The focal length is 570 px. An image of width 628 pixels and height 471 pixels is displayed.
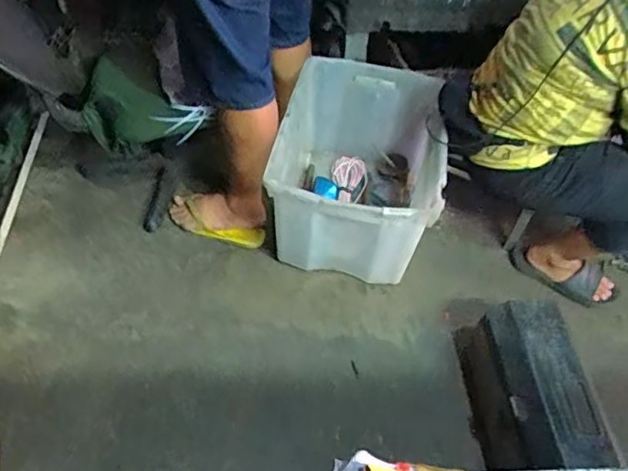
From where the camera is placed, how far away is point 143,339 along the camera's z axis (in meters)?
1.454

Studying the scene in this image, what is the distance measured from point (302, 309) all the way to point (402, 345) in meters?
0.278

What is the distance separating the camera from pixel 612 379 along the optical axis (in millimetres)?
1521

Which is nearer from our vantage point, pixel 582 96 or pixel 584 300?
pixel 582 96

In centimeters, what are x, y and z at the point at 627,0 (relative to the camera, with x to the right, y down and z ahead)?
(56.6, -42.4, 103.4)

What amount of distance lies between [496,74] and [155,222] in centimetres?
97.4

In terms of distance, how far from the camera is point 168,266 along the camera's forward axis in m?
1.583

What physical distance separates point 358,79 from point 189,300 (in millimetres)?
776

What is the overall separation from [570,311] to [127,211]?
1268 millimetres

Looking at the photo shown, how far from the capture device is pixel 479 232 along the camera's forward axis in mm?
1670

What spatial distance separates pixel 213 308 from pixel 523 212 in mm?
868

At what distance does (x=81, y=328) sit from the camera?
137.5cm

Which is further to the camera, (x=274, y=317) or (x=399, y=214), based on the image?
(x=274, y=317)

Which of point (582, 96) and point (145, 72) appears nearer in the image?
point (582, 96)

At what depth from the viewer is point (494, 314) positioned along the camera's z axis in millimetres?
1296

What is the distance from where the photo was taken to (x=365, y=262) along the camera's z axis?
4.758ft

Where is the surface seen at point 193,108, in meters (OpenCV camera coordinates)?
(-0.295, -0.310, 1.402)

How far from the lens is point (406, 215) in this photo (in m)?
1.250

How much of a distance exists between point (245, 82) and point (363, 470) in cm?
109.8

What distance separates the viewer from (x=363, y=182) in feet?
5.864

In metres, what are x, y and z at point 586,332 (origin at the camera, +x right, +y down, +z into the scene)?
(0.731, 0.262, 1.539)

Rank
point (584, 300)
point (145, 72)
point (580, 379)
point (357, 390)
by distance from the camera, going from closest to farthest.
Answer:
point (580, 379) < point (357, 390) < point (584, 300) < point (145, 72)

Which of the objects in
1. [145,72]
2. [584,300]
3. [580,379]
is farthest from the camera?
[145,72]
